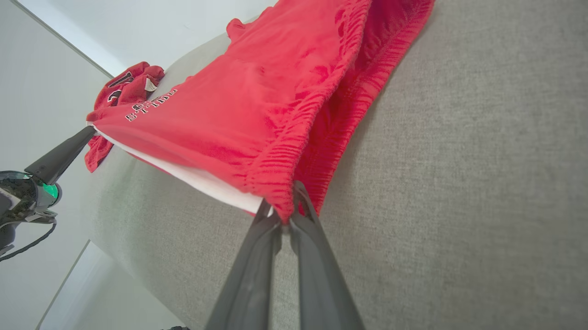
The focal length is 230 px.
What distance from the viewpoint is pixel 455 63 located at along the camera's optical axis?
137 millimetres

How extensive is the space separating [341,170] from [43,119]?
1.267m

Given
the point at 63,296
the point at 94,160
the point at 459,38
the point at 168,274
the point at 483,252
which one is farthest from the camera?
the point at 63,296

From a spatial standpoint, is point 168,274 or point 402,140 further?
point 168,274

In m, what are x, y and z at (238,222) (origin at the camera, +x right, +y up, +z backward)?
(-0.044, -0.031, -0.176)

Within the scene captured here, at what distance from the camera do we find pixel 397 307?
106 mm

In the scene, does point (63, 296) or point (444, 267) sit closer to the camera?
point (444, 267)

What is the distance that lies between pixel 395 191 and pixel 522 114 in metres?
0.071

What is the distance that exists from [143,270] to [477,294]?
273 millimetres

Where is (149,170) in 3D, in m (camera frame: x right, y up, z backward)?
(-0.197, 0.017, -0.300)

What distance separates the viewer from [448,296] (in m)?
0.098

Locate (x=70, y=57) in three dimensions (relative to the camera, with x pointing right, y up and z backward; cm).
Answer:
(-95.5, 53.2, -90.2)

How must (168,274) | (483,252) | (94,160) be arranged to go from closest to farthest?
1. (483,252)
2. (168,274)
3. (94,160)

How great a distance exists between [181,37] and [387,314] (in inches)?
38.45

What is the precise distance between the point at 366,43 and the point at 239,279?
0.190 m

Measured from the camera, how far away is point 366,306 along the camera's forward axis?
11.3 cm

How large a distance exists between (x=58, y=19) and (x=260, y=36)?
1.259m

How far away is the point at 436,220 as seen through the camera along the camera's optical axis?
0.360 ft

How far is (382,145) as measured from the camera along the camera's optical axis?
139mm

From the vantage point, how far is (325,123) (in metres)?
0.163

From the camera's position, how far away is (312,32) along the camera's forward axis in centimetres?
21.7

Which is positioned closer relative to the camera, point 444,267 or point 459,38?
point 444,267

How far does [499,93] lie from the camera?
4.60 inches
